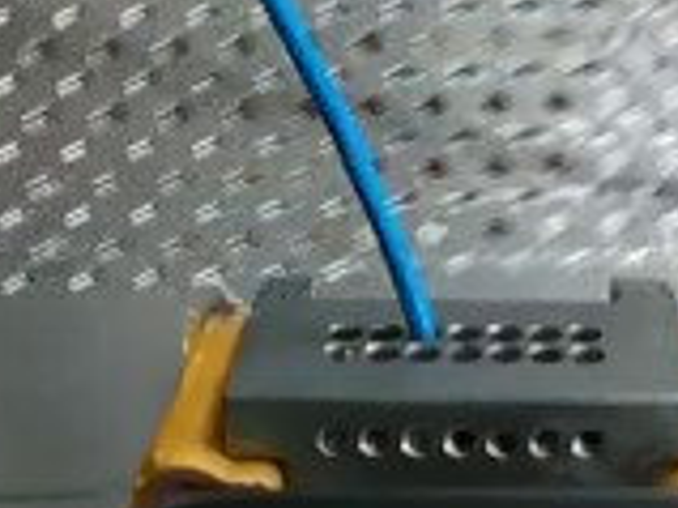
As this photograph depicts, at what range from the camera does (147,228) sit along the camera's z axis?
40.8 cm

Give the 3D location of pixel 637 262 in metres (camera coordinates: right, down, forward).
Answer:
(0.097, 0.003, 0.408)

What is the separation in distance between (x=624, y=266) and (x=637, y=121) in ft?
0.154

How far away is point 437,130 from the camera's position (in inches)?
15.87

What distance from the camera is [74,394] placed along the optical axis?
41.4 cm

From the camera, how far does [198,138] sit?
404 mm

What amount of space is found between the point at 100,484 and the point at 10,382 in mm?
43

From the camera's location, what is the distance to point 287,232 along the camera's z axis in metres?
0.408

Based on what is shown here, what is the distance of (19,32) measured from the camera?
400mm

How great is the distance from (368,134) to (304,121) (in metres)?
0.020

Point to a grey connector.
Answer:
(458,394)

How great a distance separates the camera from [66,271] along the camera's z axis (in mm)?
410

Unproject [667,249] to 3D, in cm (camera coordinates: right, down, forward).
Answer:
(10.7, -0.1, 40.8)

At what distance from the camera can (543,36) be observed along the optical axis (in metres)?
0.399

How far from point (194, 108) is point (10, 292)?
0.081 metres
